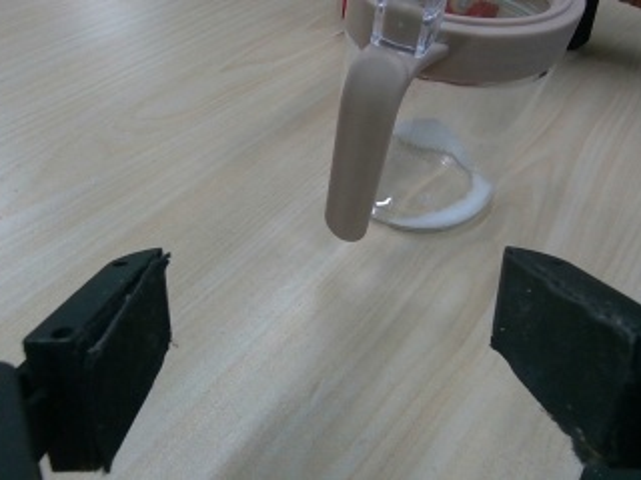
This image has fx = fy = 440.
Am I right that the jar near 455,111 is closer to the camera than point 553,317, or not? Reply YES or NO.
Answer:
NO.
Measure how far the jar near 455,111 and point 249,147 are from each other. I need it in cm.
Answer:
Approx. 11.8 cm.
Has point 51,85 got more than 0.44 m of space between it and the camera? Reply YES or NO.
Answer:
NO.
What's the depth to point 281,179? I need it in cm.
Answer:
Approx. 22.2 cm.
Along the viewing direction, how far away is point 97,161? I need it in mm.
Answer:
Approx. 221 mm.
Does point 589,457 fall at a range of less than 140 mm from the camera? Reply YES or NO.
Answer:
YES.
